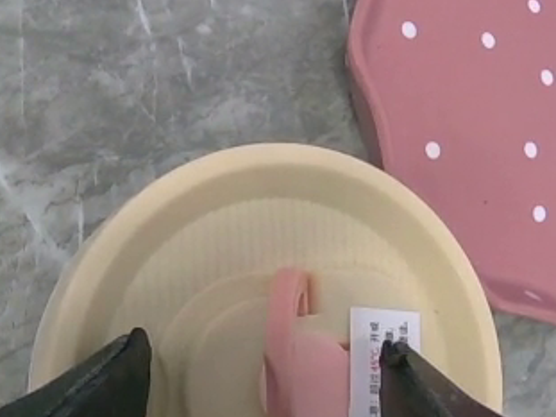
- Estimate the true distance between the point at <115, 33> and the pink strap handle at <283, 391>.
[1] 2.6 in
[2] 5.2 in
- 2
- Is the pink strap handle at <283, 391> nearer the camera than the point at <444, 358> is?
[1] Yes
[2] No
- 1
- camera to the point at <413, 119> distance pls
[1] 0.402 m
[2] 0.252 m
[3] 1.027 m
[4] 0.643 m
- 2
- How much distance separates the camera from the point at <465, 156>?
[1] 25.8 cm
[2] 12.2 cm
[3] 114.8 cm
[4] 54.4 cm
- 1
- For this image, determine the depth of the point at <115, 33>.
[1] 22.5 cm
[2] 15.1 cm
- 1
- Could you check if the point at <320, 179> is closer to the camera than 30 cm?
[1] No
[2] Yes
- 2
